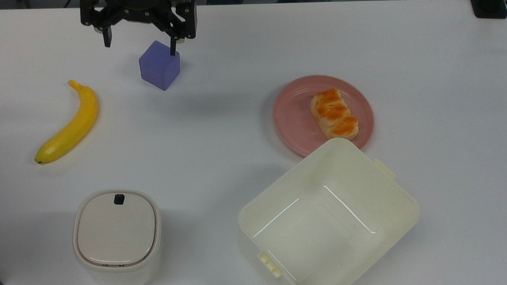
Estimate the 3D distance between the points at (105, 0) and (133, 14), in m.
0.039
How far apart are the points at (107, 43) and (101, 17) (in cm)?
4.1
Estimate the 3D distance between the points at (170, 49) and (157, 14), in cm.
6.9
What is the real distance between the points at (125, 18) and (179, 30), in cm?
7.2
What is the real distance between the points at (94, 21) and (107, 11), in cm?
2.5
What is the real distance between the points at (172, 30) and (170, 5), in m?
0.037
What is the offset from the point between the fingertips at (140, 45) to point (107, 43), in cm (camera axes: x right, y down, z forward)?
-4.4, 0.1, -1.4
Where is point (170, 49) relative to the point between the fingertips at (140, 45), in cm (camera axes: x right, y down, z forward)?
4.4, 1.0, -1.7
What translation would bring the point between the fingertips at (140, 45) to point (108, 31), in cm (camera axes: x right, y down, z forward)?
-4.2, -1.2, -2.4
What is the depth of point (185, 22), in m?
0.623
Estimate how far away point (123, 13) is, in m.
0.609
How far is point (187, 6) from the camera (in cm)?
59.7
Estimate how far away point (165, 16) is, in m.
0.639
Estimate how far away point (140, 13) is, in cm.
61.7
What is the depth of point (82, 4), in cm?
61.0
